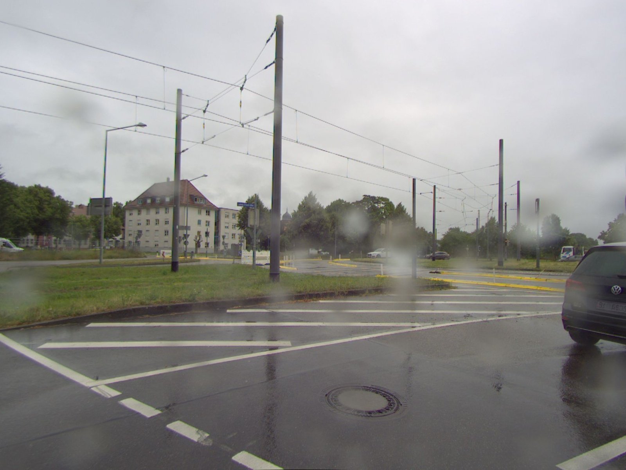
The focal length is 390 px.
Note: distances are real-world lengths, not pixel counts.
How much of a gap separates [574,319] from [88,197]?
102 ft

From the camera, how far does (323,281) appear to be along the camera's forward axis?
1090cm

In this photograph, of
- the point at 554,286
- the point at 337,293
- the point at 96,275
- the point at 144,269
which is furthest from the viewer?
the point at 144,269

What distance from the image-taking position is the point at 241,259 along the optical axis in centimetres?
2684

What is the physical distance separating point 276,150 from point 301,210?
58.7 meters

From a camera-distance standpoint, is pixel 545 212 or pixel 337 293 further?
pixel 545 212

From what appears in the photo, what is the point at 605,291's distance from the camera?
494 centimetres

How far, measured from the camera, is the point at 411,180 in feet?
45.1

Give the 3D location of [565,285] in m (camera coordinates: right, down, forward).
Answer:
(3.36, 0.65, 5.23)

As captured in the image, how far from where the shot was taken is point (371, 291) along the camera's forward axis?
10.8 meters

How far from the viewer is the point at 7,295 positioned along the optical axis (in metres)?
8.55

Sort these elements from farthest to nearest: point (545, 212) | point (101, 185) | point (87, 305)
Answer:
point (545, 212) > point (101, 185) > point (87, 305)

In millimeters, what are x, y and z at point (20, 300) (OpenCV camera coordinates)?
(-6017, 1285, 7762)

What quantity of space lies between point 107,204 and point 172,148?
12.4m

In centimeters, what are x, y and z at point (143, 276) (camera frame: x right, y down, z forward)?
(-655, 154, 1468)

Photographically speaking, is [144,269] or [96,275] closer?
[96,275]

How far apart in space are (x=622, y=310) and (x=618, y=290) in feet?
1.20

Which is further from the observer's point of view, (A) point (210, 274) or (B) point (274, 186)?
(A) point (210, 274)

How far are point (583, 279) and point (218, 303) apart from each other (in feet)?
20.6

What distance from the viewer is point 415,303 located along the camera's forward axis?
9.07 m

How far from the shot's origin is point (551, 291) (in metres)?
5.33

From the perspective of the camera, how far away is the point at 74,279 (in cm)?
1341

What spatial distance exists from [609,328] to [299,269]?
1459 cm
